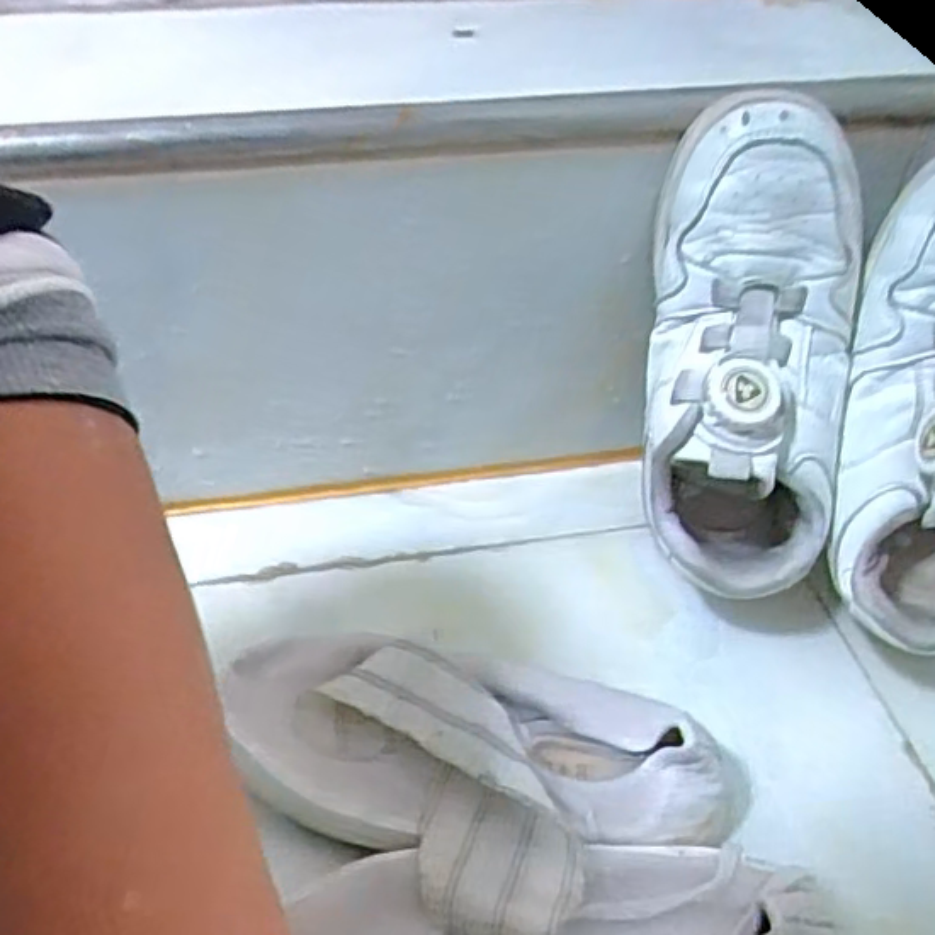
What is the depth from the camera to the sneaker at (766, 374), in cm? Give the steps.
Edges: (766, 89), (740, 599)
Actual span parallel to the image plane ≈ 21.1 cm
Span in pixels = √((766 - 740)² + (599 - 89)²) = 511 px
Focal length ≈ 950 px
Depth = focal length × actual span / span in pixels = 950 × 21.1 / 511 = 39.2 cm
